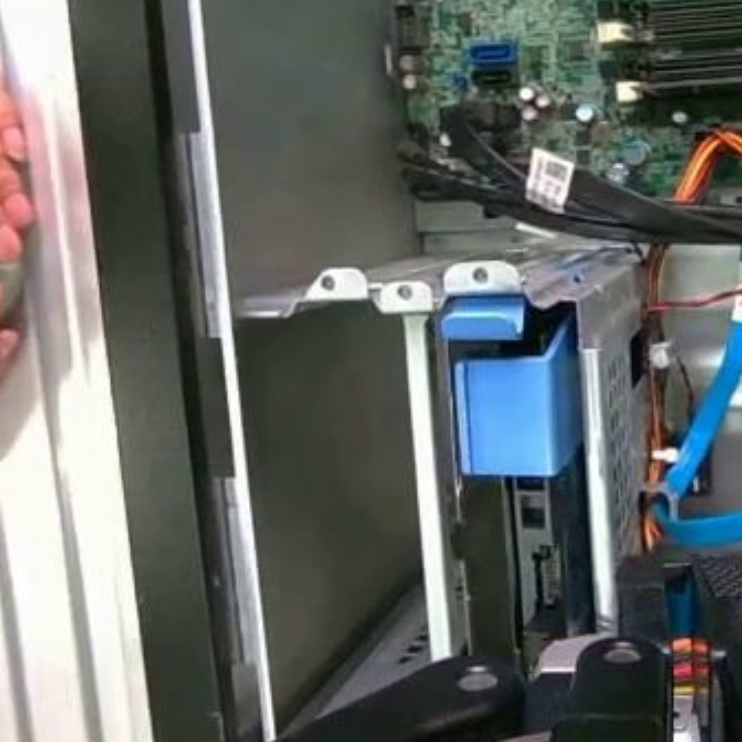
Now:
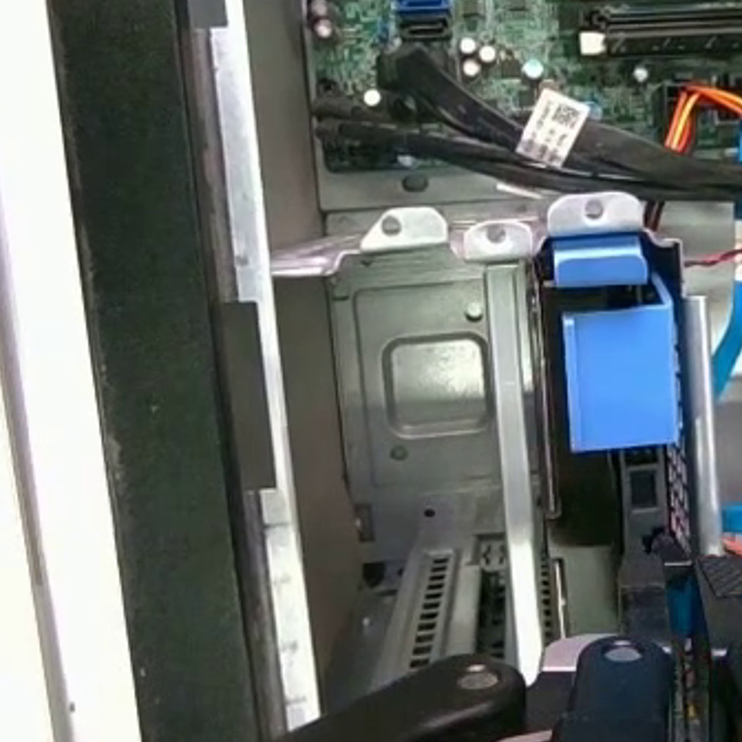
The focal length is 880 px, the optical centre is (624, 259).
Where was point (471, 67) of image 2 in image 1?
[529, 112]
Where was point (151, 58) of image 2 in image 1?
[142, 161]
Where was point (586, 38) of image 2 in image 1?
[621, 88]
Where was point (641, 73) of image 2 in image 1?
[680, 117]
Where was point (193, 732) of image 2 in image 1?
[173, 647]
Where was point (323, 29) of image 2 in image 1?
[408, 82]
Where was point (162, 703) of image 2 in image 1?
[154, 623]
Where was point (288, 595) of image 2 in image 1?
[244, 558]
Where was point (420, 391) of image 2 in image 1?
hidden
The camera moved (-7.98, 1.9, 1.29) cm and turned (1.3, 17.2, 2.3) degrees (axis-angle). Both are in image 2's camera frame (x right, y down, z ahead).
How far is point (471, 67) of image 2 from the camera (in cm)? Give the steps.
In image 1: (529, 112)
Lens distortion: small
Corrected for the turn = (529, 112) rotated by (-1.3, -17.2, -2.3) degrees = (239, 131)
Parallax in x = 239 − 471 = -232 px
Pixels from centre = 239 − 624 = -385 px
Depth = (focal length × move right − pixels from centre × move ahead) / parallax = (880 × (-7.98) − (-385) × 1.29) / (-232) = (-7022.4 − (-496.65)) / (-232) = -6525.75 / (-232) = 28.1 cm
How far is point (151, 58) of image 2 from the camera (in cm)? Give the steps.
In image 1: (142, 161)
Lens distortion: small
Corrected for the turn = (142, 161) rotated by (-1.3, -17.2, -2.3) degrees = (-287, 189)
Parallax in x = -287 − 151 = -438 px
Pixels from centre = -287 − 624 = -911 px
Depth = (focal length × move right − pixels from centre × move ahead) / parallax = (880 × (-7.98) − (-911) × 1.29) / (-438) = (-7022.4 − (-1175.19)) / (-438) = -5847.21 / (-438) = 13.3 cm
